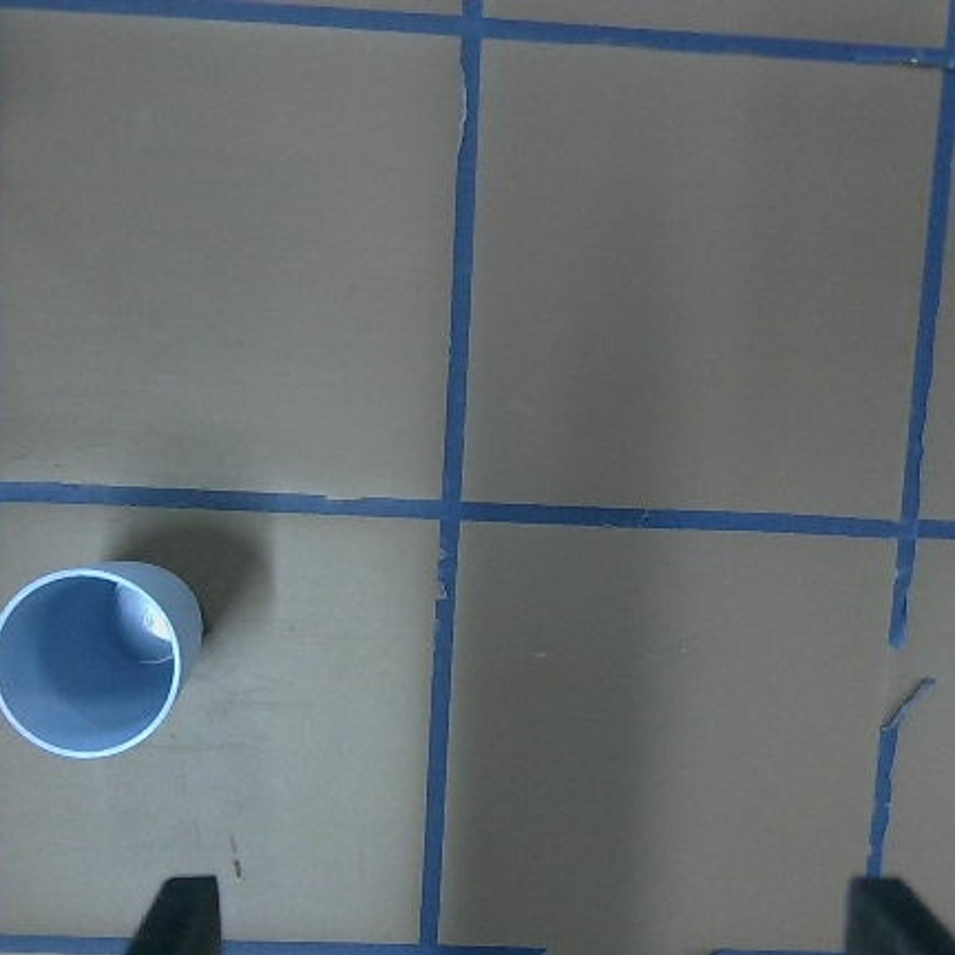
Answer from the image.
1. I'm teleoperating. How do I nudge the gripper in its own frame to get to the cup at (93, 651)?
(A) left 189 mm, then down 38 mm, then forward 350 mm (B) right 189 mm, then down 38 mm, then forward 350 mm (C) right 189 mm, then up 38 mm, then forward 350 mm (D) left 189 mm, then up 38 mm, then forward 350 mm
(A)
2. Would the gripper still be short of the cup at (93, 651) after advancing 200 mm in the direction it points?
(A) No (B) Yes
(B)
